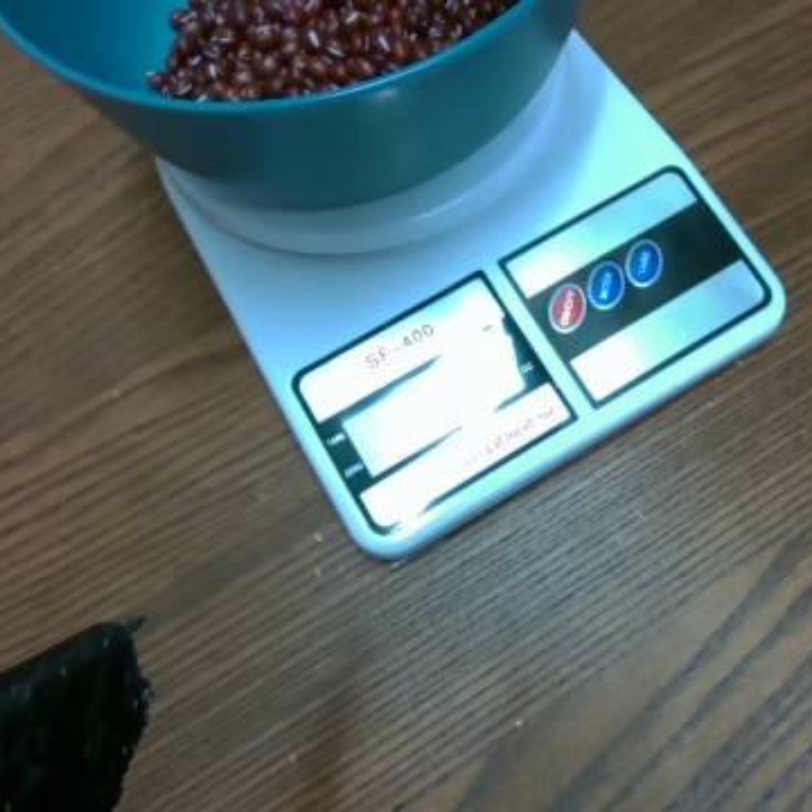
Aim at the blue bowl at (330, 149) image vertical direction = Up.
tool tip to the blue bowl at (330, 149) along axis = 110 mm.
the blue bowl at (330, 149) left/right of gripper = Left.
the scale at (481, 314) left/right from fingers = Left 5 mm.
